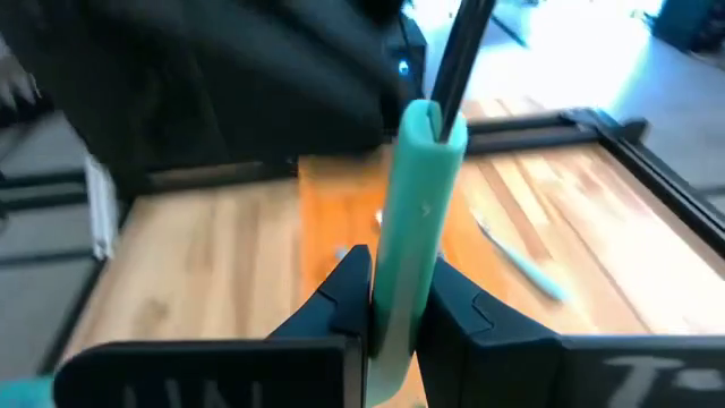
If you measured straight from the point at [436, 126] to the point at [348, 209] with a ruler, what would you get?
A: 46 inches B: 28 inches C: 18 inches D: 73 inches
Answer: C
Compare the depth of the point at [348, 209] and the point at [581, 19]; which is closer to the camera?
A: the point at [581, 19] B: the point at [348, 209]
Answer: B
At what distance from the camera does the point at [173, 189] appear?
A: 48 inches B: 22 inches
Answer: B
Now find how far the point at [581, 19] is from the point at [250, 292].
A: 162 inches B: 75 inches C: 35 inches
Answer: A
Given the point at [28, 312] and the point at [436, 126], return the one farther from the camera.
A: the point at [436, 126] B: the point at [28, 312]
Answer: B
In three-dimensional space, how far apart are the point at [173, 189] and the point at [28, 312]?
A: 5 inches B: 9 inches
Answer: B
Checking: how far is the point at [250, 292] from my camera right now?
A: 9 inches B: 17 inches C: 32 inches D: 4 inches
Answer: B
What depth does the camera see the point at [569, 127] at?
A: 24 inches B: 14 inches
Answer: A
